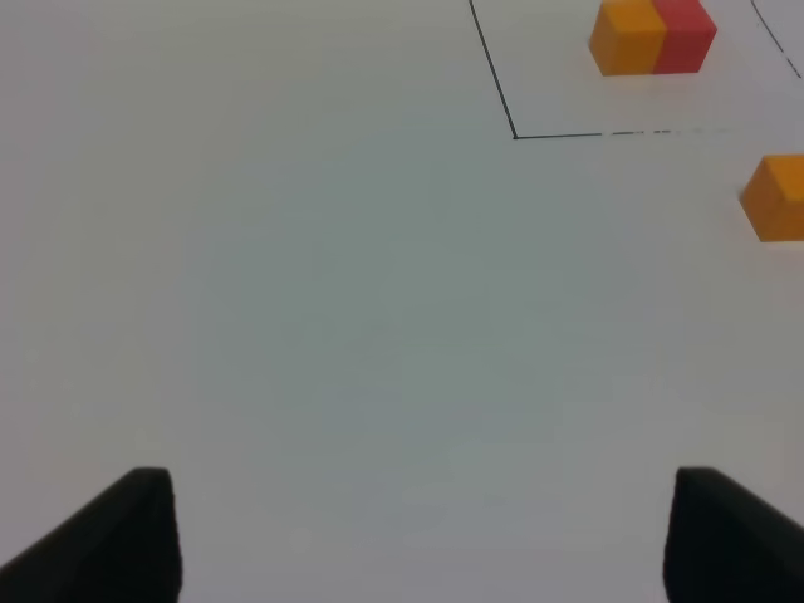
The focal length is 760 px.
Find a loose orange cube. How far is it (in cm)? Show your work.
Position in the image: (776, 199)
Endpoints: (771, 155), (771, 241)
Apparent size = 241 - 155 = 86 px
Physical size ≈ 5.3 cm
Distance from the camera = focal length × physical size / apparent size = 760 × 5.3 / 86 = 46.8 cm
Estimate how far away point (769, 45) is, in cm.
61.6
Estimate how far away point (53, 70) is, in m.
0.524
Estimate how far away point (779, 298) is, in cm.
44.2
